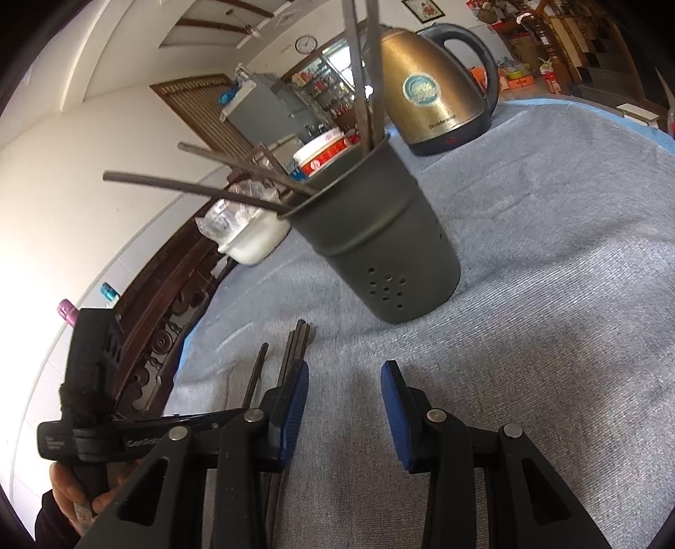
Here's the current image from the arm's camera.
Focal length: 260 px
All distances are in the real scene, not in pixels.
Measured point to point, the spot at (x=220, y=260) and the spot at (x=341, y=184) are 68.4 cm apart.
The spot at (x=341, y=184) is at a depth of 10.4 cm.
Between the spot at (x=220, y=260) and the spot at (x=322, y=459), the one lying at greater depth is the spot at (x=220, y=260).
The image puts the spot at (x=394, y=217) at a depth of 11.9 cm.
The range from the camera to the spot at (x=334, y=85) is 322.4 cm.
